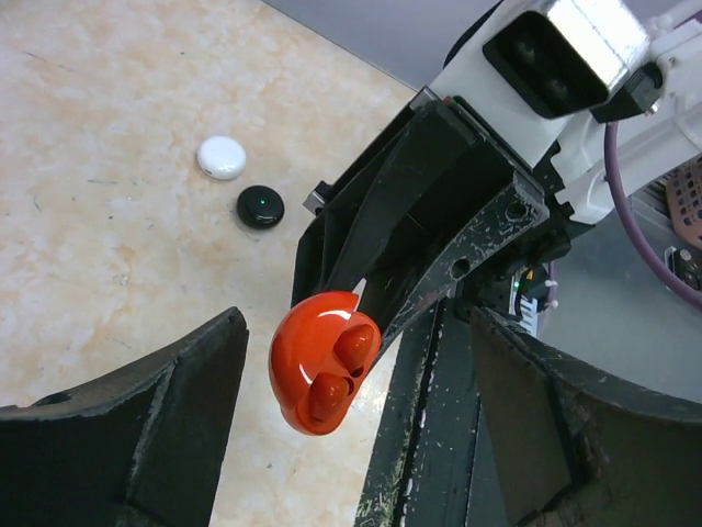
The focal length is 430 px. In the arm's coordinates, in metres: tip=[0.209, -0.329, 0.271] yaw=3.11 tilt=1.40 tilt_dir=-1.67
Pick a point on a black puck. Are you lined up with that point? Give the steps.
Black puck: at (259, 203)
Spot straight below the gripper: (352, 326)
Offset right in the picture ≈ -0.027 m
Offset up in the picture ≈ 0.210 m
Picture right, in the arm's axes = (cos(yaw), sin(yaw)) = (cos(3.11), sin(3.11)) = (-1.000, 0.032)
Picture up, in the arm's axes = (-sin(yaw), cos(yaw)) = (-0.032, -1.000)
Move = offset right × picture right + offset up × picture up = -0.027 × (-1.000, 0.032) + 0.210 × (-0.032, -1.000) = (0.020, -0.211) m
Target = tip + move = (0.209, -0.329) + (0.020, -0.211) = (0.229, -0.540) m
Length of the move = √(0.020² + (-0.211)²) = 0.212 m
Lined up (within 0.02 m)? 0.212 ≥ 0.02, so no
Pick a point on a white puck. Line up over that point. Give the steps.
White puck: at (221, 154)
Spot straight below the gripper: (352, 326)
Offset right in the picture ≈ -0.072 m
Offset up in the picture ≈ 0.259 m
Picture right, in the arm's axes = (cos(yaw), sin(yaw)) = (cos(3.11), sin(3.11)) = (-1.000, 0.032)
Picture up, in the arm's axes = (-sin(yaw), cos(yaw)) = (-0.032, -1.000)
Move = offset right × picture right + offset up × picture up = -0.072 × (-1.000, 0.032) + 0.259 × (-0.032, -1.000) = (0.064, -0.261) m
Target = tip + move = (0.209, -0.329) + (0.064, -0.261) = (0.273, -0.590) m
Length of the move = √(0.064² + (-0.261)²) = 0.269 m
Lined up before the move (within 0.02 m)? 0.269 ≥ 0.02, so no
